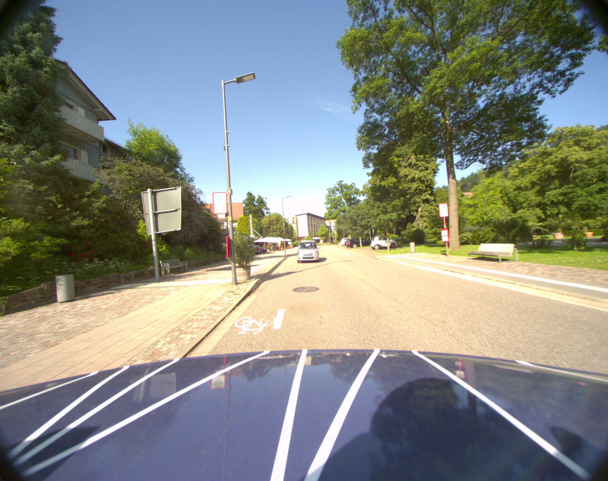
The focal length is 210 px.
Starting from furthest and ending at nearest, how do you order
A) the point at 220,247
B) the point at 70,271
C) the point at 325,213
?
1. the point at 325,213
2. the point at 220,247
3. the point at 70,271

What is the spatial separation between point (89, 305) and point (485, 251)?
608 inches

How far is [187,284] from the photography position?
9.07m

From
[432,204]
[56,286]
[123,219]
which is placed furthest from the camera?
[432,204]

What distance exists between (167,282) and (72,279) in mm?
2998

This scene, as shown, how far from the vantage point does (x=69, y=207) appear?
9.12 metres

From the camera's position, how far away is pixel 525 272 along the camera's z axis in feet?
24.6

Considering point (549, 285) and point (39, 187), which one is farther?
point (39, 187)

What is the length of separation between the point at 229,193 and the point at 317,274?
19.2 ft

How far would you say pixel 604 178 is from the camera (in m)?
41.0

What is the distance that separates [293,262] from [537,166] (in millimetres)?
69474

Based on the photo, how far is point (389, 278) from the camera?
29.2 ft

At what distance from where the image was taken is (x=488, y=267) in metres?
8.84

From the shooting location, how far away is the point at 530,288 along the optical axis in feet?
19.1

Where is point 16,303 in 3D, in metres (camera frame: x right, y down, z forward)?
(-7.74, 1.61, 5.72)

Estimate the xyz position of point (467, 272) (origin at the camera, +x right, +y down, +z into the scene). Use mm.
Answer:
(6395, 1152, 8412)

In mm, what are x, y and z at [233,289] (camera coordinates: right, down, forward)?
(-2471, 1615, 7366)

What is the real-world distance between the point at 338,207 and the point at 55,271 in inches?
2119

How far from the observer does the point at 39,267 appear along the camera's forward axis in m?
7.62

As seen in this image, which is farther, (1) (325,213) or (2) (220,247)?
(1) (325,213)

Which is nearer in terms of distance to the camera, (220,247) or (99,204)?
(99,204)

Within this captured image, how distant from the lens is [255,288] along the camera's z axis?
7.80m

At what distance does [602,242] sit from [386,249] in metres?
15.7
